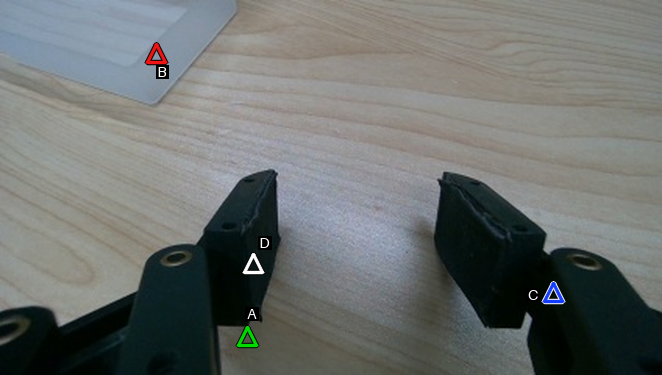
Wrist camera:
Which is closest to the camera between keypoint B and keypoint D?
keypoint D
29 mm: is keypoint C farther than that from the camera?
yes
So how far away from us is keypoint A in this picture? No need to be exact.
roughly 93 mm
